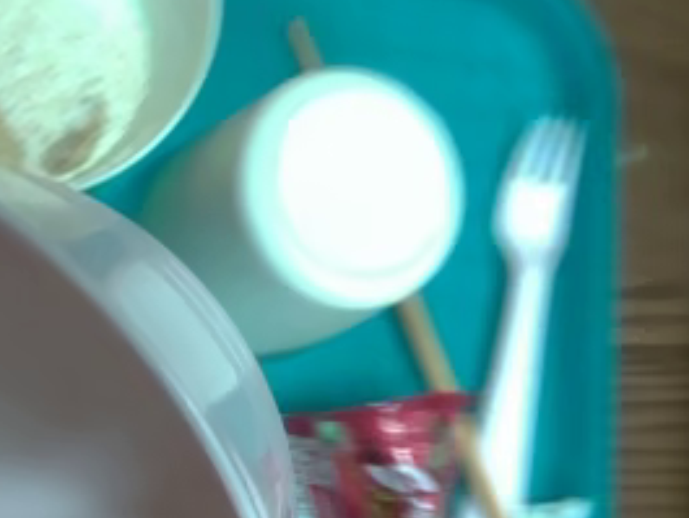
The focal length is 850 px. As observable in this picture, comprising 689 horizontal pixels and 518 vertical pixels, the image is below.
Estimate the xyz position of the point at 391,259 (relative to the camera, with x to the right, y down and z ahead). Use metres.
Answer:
(0.011, 0.000, 0.203)

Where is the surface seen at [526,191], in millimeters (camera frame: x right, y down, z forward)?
(65, -24, 314)

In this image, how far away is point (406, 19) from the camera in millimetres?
312

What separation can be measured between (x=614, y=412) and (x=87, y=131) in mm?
220

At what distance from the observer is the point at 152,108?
246 mm

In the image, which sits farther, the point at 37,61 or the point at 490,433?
the point at 490,433

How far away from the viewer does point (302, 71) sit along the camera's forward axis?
11.47 inches

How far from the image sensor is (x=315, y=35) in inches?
11.68

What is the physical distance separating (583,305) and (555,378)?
0.028m

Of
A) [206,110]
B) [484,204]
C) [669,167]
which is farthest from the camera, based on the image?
[669,167]

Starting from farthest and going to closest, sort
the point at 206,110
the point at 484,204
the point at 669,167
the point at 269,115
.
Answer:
the point at 669,167 > the point at 484,204 > the point at 206,110 > the point at 269,115

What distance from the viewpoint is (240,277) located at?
0.202 m

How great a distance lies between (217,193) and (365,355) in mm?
105

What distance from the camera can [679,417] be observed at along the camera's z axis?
13.48 inches

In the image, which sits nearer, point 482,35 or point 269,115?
point 269,115

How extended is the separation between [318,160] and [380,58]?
120 millimetres

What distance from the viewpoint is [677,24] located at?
37.3 cm

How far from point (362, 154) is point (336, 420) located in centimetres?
7.1

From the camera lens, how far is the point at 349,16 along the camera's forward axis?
0.303 meters

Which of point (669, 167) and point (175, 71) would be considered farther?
point (669, 167)

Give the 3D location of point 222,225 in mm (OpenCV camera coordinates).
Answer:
(-29, -8, 198)

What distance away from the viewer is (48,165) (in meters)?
0.237

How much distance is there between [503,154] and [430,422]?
129 millimetres
